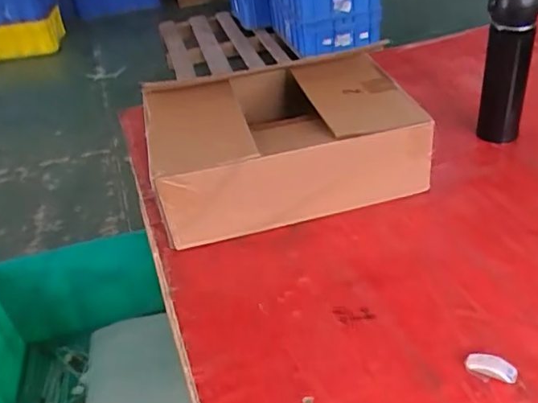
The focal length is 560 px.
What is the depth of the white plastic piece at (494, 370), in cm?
51.5
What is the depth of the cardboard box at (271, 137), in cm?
77.6
